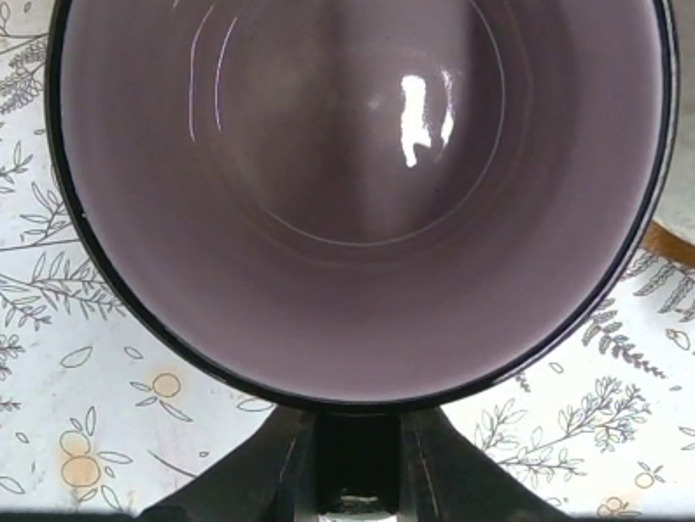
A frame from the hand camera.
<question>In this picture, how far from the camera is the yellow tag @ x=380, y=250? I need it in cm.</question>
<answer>There isn't a yellow tag in this view.</answer>
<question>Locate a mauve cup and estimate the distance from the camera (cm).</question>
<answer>x=363, y=116, 12.9 cm</answer>
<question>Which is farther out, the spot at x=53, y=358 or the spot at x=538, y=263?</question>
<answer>The spot at x=53, y=358.</answer>
